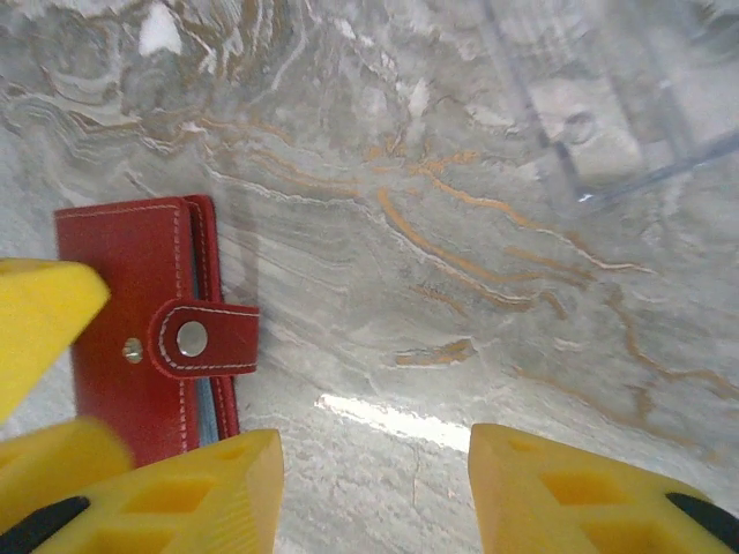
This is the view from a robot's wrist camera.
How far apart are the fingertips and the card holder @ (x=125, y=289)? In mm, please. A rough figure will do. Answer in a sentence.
The card holder @ (x=125, y=289) is located 115 mm from the end effector's fingertips.
